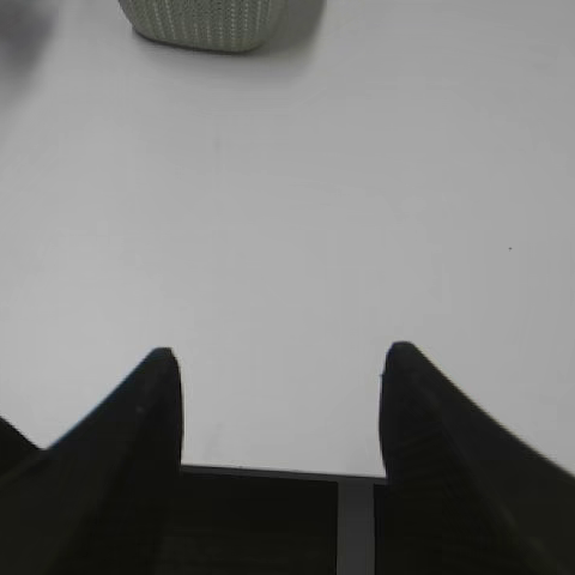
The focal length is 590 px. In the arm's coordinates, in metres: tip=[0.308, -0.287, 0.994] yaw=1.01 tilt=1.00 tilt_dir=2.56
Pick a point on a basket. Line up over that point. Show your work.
Basket: at (205, 24)
Going straight down, the gripper lands at: (269, 544)
Gap right in the picture: about -0.050 m
Gap up in the picture: about 0.368 m
Picture right, in the arm's axes = (cos(yaw), sin(yaw)) = (cos(1.01), sin(1.01)) = (0.532, 0.847)
Picture up, in the arm's axes = (-sin(yaw), cos(yaw)) = (-0.847, 0.532)
Move = gap right * picture right + gap up * picture up = -0.050 * (0.532, 0.847) + 0.368 * (-0.847, 0.532) = (-0.338, 0.153) m
Goal = tip + move = (0.308, -0.287) + (-0.338, 0.153) = (-0.030, -0.134) m
Length of the move = sqrt((-0.338)^2 + 0.153^2) = 0.371 m
Lined up before moving (within 0.02 m)? 0.371 >= 0.02, so no
